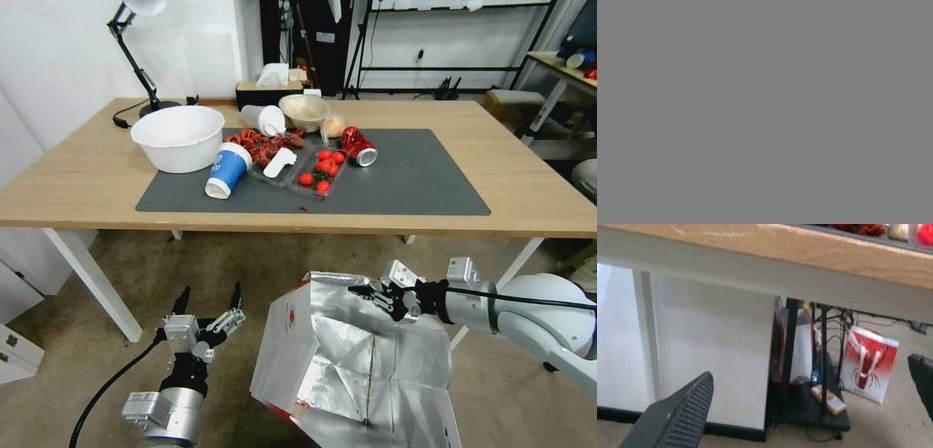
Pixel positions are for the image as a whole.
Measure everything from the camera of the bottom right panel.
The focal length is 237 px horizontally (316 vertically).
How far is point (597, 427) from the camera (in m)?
0.96
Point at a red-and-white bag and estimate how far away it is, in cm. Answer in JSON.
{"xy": [870, 365], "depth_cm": 139.0}
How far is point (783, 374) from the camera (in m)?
1.07
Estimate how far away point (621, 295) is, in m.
0.84
